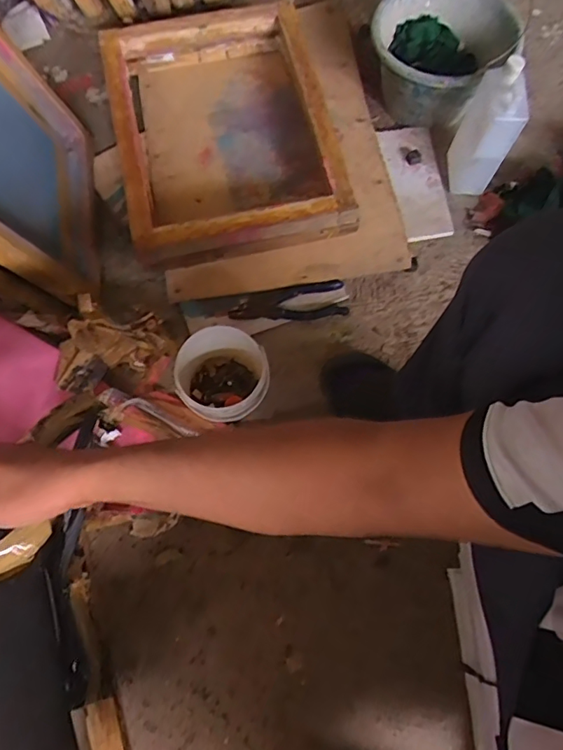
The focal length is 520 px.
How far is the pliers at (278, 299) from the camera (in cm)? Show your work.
Opposite edges: (229, 318), (339, 303)
Physical size across the view ≈ 18.6 cm
Size in the image = √((339 − 229)² + (318 − 303)²) = 111 px
Distance = focal length × physical size ÷ size in the image = 520 × 18.6 ÷ 111 = 87.1 cm
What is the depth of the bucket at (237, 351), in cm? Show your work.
Opposite edges: (221, 325), (221, 424)
Physical size across the view ≈ 14.7 cm
Size in the image = 424 − 325 = 99 px
Distance = focal length × physical size ÷ size in the image = 520 × 14.7 ÷ 99 = 77.2 cm
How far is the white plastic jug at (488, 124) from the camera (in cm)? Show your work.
Opposite edges: (524, 59), (454, 195)
Physical size across the view ≈ 24.5 cm
Size in the image = √((524 − 454)² + (195 − 59)²) = 153 px
Distance = focal length × physical size ÷ size in the image = 520 × 24.5 ÷ 153 = 83.3 cm
